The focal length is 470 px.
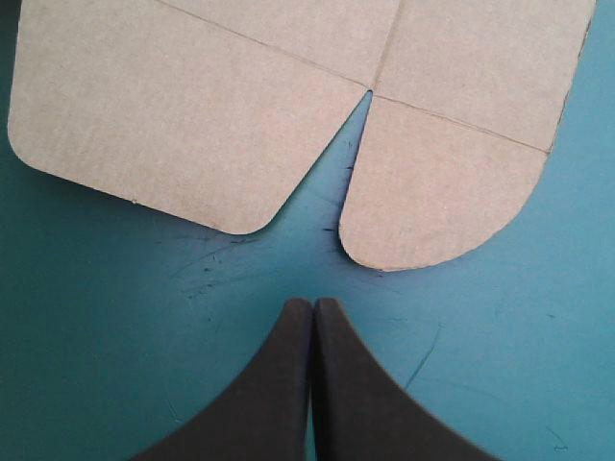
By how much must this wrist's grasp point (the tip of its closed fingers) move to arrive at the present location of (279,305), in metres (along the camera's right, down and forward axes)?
(-0.015, 0.018, 0.120)

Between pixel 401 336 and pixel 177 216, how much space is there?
0.13 m

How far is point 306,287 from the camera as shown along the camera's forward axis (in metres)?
0.24

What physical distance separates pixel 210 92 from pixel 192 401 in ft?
0.51

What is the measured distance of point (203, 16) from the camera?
0.25m

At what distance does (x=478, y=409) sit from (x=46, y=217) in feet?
0.78

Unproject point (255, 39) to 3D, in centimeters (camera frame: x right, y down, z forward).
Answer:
(-2.7, -8.8, 24.9)

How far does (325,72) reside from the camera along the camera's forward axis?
25.1 cm

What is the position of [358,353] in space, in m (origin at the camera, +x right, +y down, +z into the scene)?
(0.010, 0.028, 0.091)

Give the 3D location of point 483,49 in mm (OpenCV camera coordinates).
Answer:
(96, -86, 259)

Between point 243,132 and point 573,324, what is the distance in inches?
7.80

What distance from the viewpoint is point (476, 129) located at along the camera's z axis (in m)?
0.26

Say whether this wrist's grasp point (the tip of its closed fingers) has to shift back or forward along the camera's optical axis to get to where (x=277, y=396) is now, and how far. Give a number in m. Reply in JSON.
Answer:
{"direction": "back", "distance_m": 0.046}

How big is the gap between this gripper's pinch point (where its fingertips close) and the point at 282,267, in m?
0.12

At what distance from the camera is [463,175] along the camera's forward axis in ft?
0.82

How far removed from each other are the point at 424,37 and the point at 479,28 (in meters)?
0.03

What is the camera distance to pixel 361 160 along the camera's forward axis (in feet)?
0.81

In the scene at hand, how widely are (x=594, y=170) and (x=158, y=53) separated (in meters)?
0.24

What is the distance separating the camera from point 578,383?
24.7 cm

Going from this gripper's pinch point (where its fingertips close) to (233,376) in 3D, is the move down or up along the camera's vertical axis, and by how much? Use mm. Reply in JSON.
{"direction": "down", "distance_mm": 52}

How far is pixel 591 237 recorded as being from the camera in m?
0.26

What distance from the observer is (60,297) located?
0.24 metres
